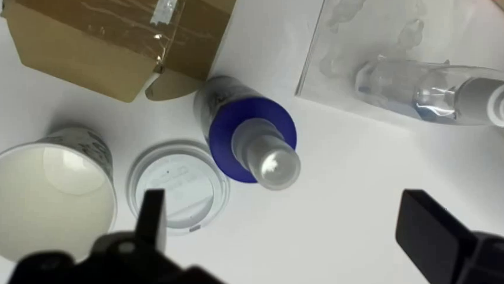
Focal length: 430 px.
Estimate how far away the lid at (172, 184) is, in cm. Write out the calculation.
Real size ≈ 8.5 cm
Edges: (149, 149), (201, 227)
Apparent size = sqrt((201 - 149)^2 + (227 - 149)^2) = 94 px
Distance from the camera = focal length * real size / apparent size = 430 * 8.5 / 94 = 38.9 cm
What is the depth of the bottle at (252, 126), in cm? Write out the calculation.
Real size ≈ 5.0 cm
Edges: (225, 173), (268, 99)
Apparent size = sqrt((268 - 225)^2 + (173 - 99)^2) = 86 px
Distance from the camera = focal length * real size / apparent size = 430 * 5.0 / 86 = 25.0 cm
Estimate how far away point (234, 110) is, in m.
0.249
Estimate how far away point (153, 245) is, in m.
0.123
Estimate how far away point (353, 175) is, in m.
0.407
